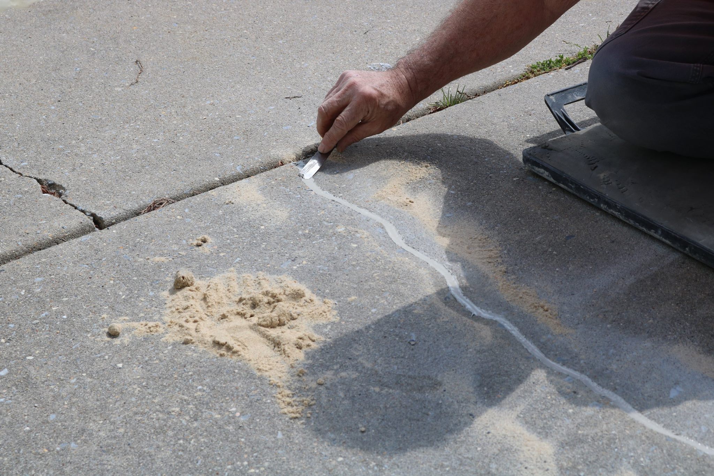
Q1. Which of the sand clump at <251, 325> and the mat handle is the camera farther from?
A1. the mat handle

